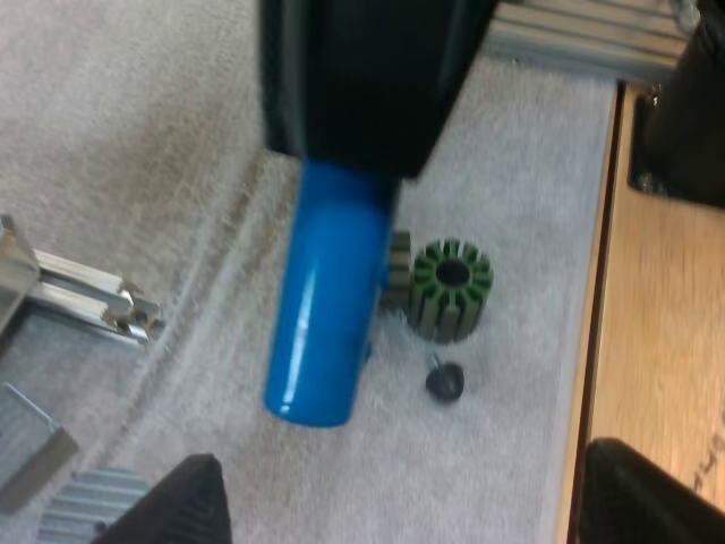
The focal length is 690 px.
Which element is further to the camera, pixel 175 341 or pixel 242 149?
pixel 242 149

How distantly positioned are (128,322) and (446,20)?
294 mm

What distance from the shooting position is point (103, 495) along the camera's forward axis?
0.29m

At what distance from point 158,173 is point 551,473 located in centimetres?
27.2

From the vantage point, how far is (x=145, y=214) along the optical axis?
391 millimetres

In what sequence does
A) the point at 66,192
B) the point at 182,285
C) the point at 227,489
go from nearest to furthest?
1. the point at 227,489
2. the point at 182,285
3. the point at 66,192

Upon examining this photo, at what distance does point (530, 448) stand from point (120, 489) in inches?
7.35

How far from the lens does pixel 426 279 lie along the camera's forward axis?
0.34 meters

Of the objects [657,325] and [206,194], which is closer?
[657,325]

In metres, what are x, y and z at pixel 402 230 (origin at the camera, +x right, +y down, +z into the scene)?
(0.015, -0.031, 0.393)

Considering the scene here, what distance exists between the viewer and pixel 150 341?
1.150 ft

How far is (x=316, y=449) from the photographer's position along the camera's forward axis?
32.9cm

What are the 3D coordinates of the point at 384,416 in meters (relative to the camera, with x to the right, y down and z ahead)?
(0.004, 0.065, 0.339)

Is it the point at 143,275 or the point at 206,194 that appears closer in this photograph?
the point at 143,275

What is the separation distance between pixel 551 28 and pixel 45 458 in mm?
395

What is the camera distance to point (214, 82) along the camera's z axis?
444 mm

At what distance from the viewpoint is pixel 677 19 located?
474 mm

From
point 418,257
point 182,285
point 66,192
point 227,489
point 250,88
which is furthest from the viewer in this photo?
point 250,88

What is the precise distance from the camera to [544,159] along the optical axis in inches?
16.74

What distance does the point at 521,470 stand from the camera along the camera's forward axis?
1.081ft

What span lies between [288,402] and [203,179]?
0.30 metres

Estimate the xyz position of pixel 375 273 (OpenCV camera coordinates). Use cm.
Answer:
(0.0, -0.2, 12.1)

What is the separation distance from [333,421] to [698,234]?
1.119 ft
